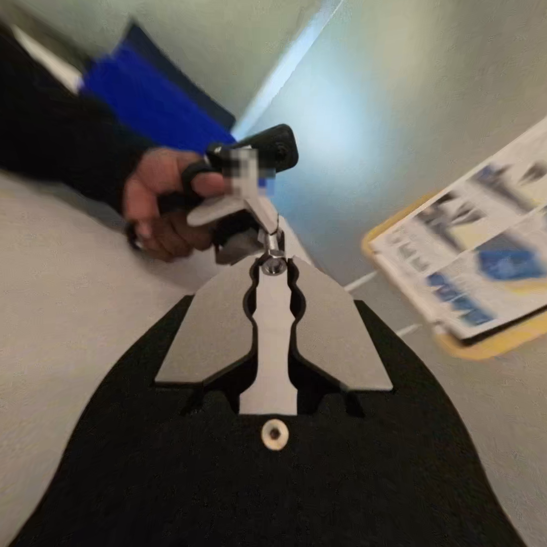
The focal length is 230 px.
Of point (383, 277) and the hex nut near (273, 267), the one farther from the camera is point (383, 277).
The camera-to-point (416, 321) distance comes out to 506 millimeters.
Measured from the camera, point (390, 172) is 641 millimeters away.
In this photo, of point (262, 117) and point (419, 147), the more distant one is point (262, 117).
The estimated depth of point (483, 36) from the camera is 567 millimeters.
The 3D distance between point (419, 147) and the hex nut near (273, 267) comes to 683 millimeters.
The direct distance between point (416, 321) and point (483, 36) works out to 722 millimeters.
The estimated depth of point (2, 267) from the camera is 142 millimeters.
